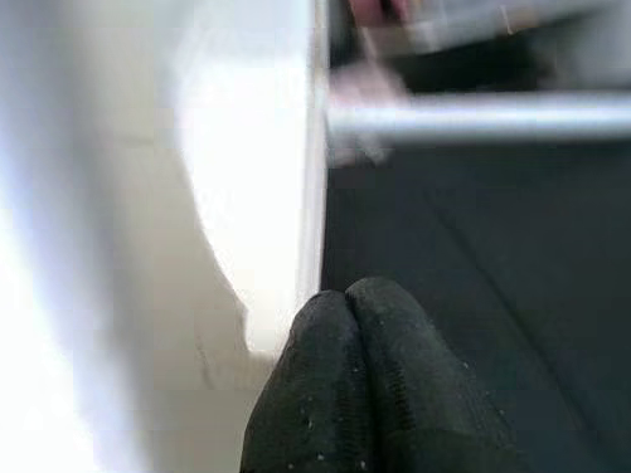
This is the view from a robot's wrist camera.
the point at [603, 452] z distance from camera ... 11.6 inches
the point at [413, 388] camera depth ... 2.5 inches
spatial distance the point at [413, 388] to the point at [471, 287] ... 16.4 inches
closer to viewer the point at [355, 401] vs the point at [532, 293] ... the point at [355, 401]
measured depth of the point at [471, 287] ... 18.0 inches
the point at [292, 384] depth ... 2.6 inches
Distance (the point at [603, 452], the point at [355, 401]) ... 11.9 inches
